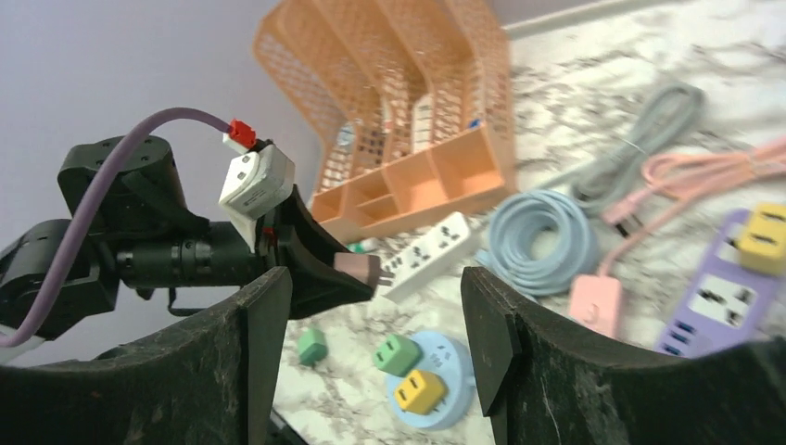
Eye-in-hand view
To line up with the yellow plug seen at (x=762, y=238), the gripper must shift right.
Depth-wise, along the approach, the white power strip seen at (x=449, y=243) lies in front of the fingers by 23.5 centimeters.
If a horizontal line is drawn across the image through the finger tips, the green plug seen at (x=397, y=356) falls below it.
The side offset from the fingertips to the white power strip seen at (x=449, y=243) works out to 7.9 centimeters to the right.
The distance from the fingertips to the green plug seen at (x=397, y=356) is 32.9 centimeters.
